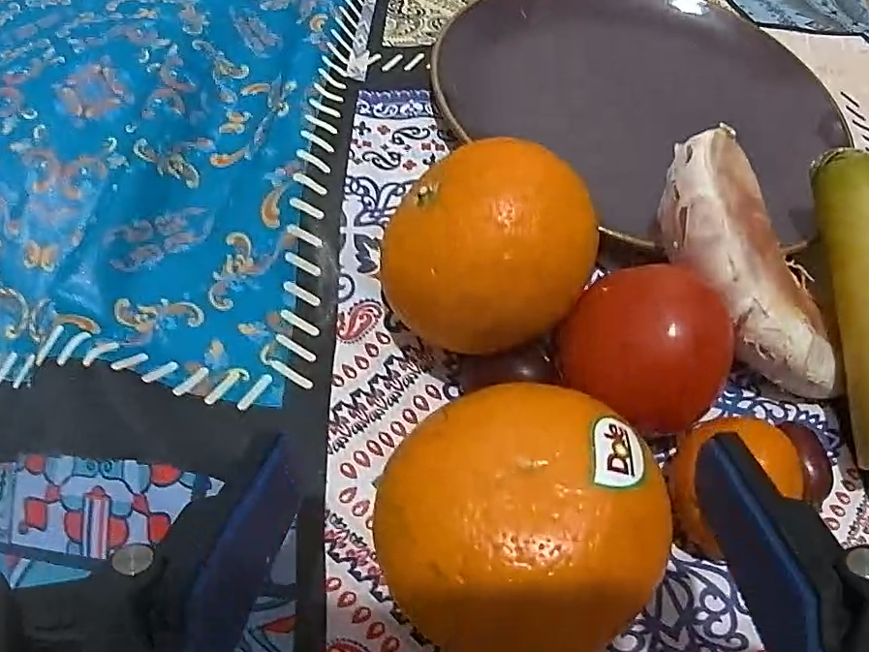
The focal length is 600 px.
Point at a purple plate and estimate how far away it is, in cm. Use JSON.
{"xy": [602, 69], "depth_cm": 27.1}
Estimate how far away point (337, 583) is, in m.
0.13
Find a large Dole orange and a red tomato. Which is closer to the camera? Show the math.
Large Dole orange: pixel (521, 511), depth: about 10.4 cm
Red tomato: pixel (644, 340), depth: about 14.7 cm
Depths: 10.4 < 14.7
Closer to the camera: large Dole orange
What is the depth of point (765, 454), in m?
0.14
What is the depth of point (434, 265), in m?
0.15
